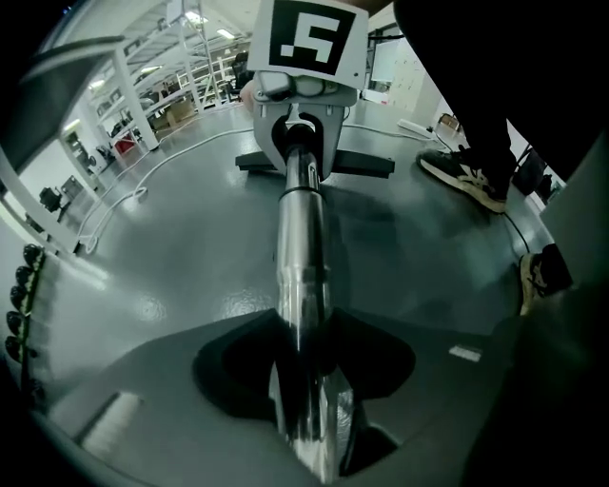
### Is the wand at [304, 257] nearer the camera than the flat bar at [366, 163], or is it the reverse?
wand

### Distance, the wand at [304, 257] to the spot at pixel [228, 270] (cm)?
10.3

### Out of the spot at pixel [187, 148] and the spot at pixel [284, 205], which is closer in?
spot at pixel [284, 205]

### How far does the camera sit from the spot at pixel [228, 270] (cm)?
15.0

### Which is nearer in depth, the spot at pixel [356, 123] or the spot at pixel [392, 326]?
spot at pixel [392, 326]

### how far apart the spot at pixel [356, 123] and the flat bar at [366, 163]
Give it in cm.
45.3

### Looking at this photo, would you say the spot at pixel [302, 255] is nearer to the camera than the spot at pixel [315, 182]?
yes

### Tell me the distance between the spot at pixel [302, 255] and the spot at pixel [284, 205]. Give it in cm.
4.7

